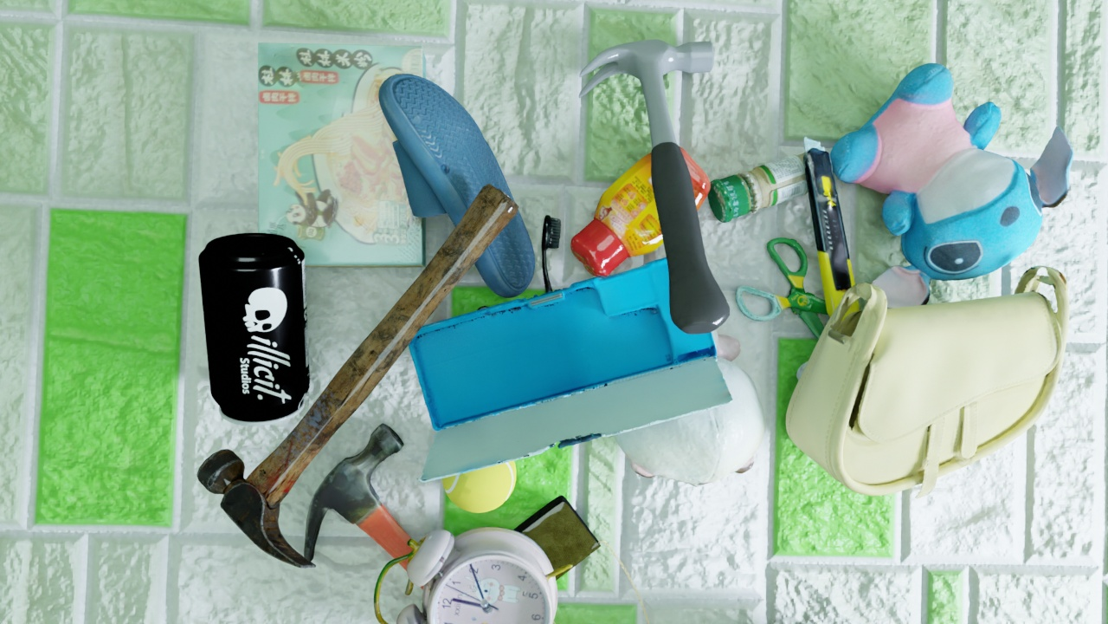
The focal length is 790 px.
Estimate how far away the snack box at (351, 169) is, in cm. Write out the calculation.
Edge pixels: (337, 44), (337, 266)
True span ≈ 19.6 cm
Span in the image = 266 - 44 = 222 px
Depth = focal length · true span / span in the image = 790 · 19.6 / 222 = 69.7 cm
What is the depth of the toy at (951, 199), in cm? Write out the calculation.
Edge pixels: (887, 300), (1063, 131)
True span ≈ 22.2 cm
Span in the image = √((1063 - 887)² + (300 - 131)²) = 244 px
Depth = focal length · true span / span in the image = 790 · 22.2 / 244 = 71.9 cm
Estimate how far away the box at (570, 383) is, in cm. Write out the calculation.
Edge pixels: (427, 411), (709, 334)
True span ≈ 22.9 cm
Span in the image = √((709 - 427)² + (411 - 334)²) = 292 px
Depth = focal length · true span / span in the image = 790 · 22.9 / 292 = 62.0 cm
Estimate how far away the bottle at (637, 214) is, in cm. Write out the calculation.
Edge pixels: (692, 157), (584, 266)
True span ≈ 13.9 cm
Span in the image = √((692 - 584)² + (266 - 157)²) = 153 px
Depth = focal length · true span / span in the image = 790 · 13.9 / 153 = 71.8 cm
